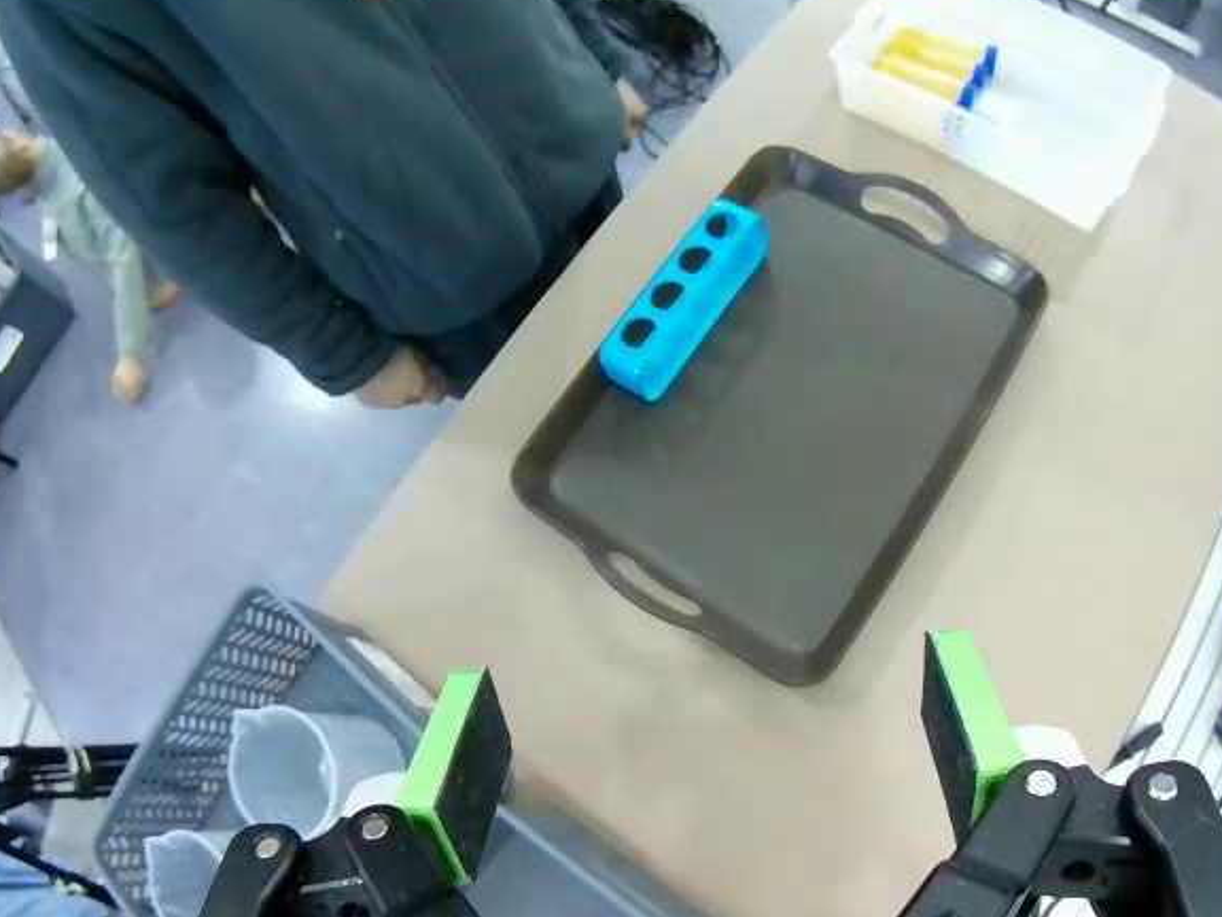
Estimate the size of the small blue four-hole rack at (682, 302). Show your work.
True size ≈ 17.8 cm
Edge pixels: (619, 387), (752, 210)
Size in pixels = √((752 − 619)² + (387 − 210)²) = 221 px
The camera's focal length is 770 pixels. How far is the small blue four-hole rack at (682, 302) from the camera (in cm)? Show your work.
Depth = focal length × true size ÷ size in pixels = 770 × 17.8 ÷ 221 = 62.0 cm
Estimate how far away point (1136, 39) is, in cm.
167.3
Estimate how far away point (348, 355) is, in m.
0.700
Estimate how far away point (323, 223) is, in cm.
58.2
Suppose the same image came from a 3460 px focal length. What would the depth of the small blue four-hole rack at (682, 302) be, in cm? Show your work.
Depth = focal length × true size ÷ size in pixels = 3460 × 17.8 ÷ 221 = 278.7 cm
